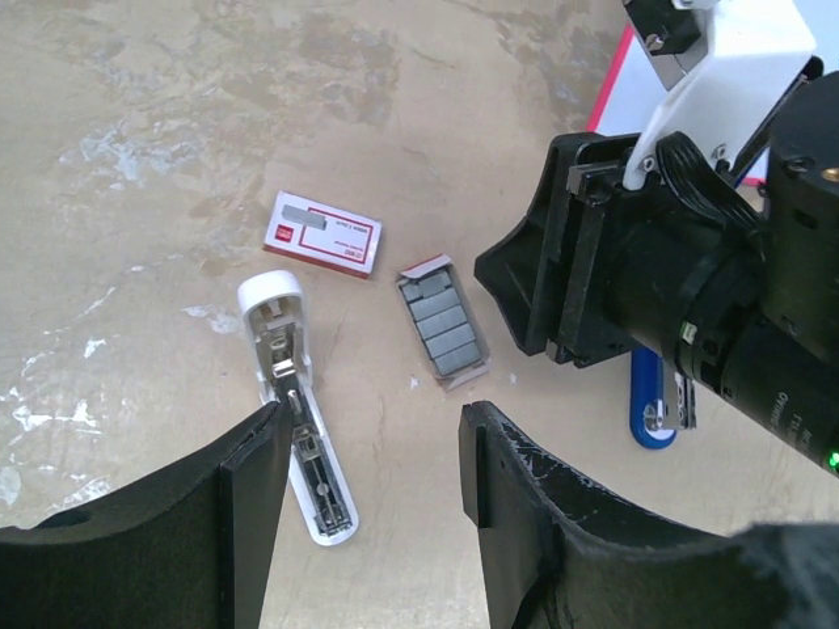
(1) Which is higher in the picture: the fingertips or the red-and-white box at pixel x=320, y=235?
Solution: the red-and-white box at pixel x=320, y=235
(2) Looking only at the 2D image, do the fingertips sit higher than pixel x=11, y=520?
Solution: yep
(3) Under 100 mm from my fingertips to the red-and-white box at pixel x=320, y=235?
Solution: nope
